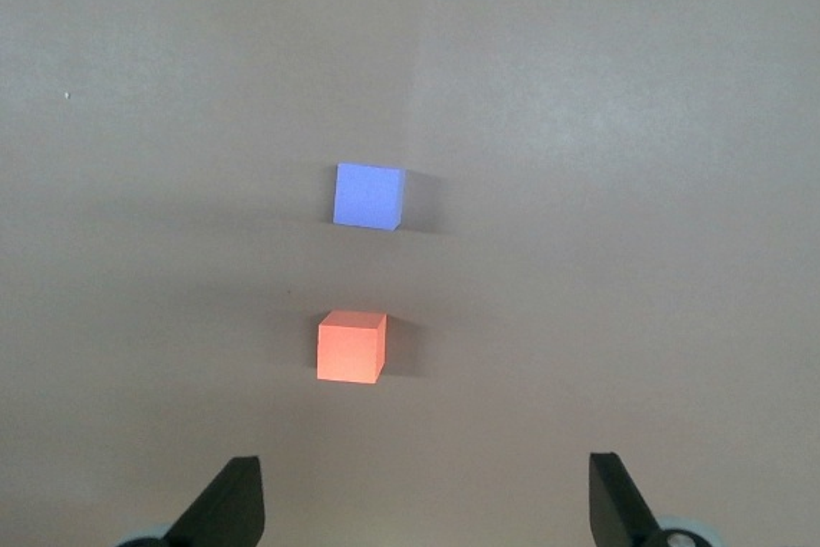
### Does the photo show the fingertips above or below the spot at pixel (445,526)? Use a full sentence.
The fingertips appear above the spot at pixel (445,526) in the photo.

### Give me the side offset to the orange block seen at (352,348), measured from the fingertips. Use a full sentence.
The TCP must translate sideways to align with the orange block seen at (352,348), by 10.0 cm left.

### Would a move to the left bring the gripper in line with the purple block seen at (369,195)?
Yes

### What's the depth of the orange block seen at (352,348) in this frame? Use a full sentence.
Relative to the camera, the orange block seen at (352,348) sits at a depth of 57.5 cm.

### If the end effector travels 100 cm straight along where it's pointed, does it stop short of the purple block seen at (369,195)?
No

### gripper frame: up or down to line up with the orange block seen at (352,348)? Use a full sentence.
In the gripper frame, pointing straight at the orange block seen at (352,348) requires the gripper to move down.

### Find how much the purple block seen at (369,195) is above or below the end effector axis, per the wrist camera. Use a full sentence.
In the wrist camera image, the vertical offset of the purple block seen at (369,195) from the gripper's pointing line is 8.0 cm up.

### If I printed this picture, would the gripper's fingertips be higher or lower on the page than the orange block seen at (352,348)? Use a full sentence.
The gripper's fingertips are lower in the picture.

